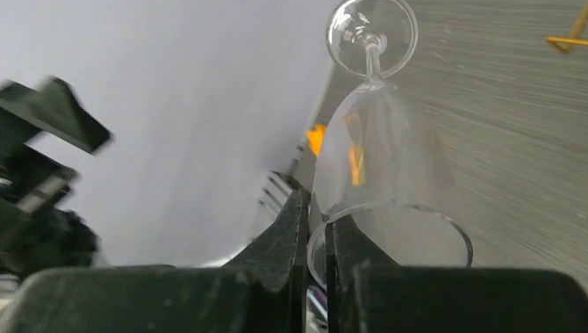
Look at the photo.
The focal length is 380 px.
Of the two, the surface at (221, 87) and the surface at (476, 116), the one nearest the camera is the surface at (476, 116).
The distance from the camera to the surface at (476, 15) exceeds that to the surface at (498, 260) by 8.4 cm.
The distance between the lens and the surface at (280, 67) is 77.8 cm.
From the viewpoint of this photo, the surface at (442, 116) is 49.5 cm away.
The distance from the camera to the surface at (256, 235) is 86.6 cm.
